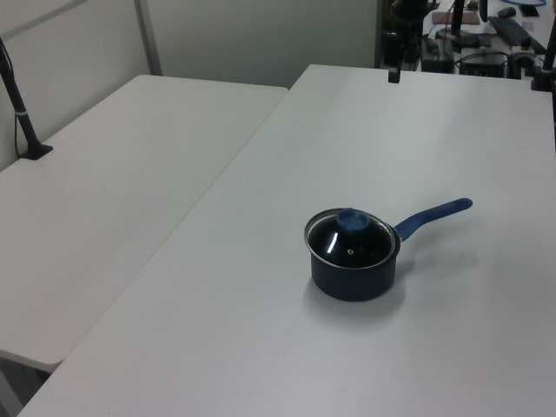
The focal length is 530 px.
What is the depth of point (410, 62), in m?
1.085
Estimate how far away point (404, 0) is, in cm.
93.5
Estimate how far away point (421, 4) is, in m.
0.943
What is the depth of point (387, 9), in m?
0.974
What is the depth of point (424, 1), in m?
0.943
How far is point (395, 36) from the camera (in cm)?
95.2
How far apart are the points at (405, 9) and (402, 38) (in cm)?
5.3
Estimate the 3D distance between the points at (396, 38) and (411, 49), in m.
0.130
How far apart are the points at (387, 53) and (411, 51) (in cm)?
12.4
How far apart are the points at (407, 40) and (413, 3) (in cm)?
7.1
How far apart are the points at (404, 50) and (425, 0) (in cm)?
9.2
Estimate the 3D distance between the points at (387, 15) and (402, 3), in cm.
4.4
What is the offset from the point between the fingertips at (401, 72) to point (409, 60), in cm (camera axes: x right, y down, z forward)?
2.1, -3.1, 2.4
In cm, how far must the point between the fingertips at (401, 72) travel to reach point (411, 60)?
4.5
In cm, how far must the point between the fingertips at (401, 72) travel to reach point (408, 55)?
4.7
